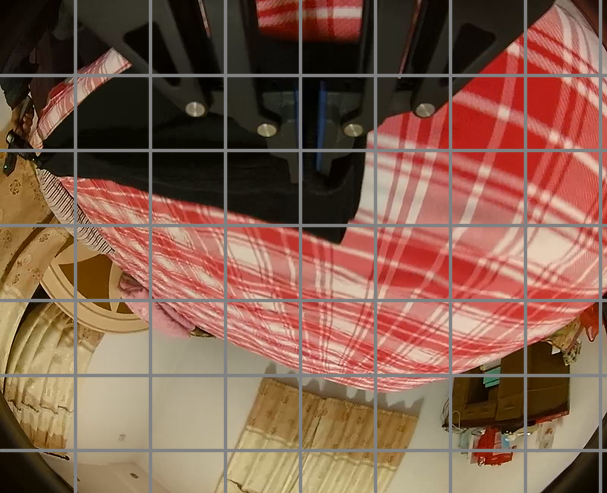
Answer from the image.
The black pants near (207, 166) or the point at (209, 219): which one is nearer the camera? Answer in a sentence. Pretty sure it's the black pants near (207, 166).
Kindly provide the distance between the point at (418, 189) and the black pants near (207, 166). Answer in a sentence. The distance is about 14.4 centimetres.
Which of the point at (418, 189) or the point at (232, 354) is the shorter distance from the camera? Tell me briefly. The point at (418, 189), it seems.
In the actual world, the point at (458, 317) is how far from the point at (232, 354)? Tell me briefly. Just about 244.0 centimetres.
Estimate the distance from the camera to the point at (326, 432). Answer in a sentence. It's 150.1 centimetres away.
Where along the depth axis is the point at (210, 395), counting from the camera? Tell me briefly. Close to 180.7 centimetres.
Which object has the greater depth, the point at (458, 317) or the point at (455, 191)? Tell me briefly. The point at (458, 317), I'd say.
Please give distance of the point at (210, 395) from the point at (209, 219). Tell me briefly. Around 242.4 centimetres.
